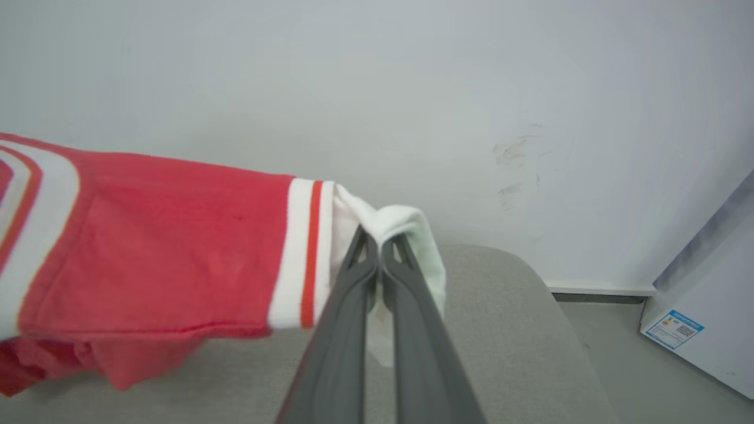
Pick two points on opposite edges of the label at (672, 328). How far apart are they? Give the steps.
Actual size ≈ 7.7 cm
Endpoints: (664, 317), (684, 342)
Size in pixels = sqrt((684 - 664)^2 + (342 - 317)^2) = 32 px
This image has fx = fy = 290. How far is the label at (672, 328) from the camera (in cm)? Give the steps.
Depth = focal length * actual size / size in pixels = 290 * 7.7 / 32 = 69.8 cm
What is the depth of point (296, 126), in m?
0.561
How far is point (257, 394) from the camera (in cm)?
28.0
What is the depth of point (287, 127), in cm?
56.2
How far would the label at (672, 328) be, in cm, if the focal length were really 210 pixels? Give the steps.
Depth = focal length * actual size / size in pixels = 210 * 7.7 / 32 = 50.5 cm
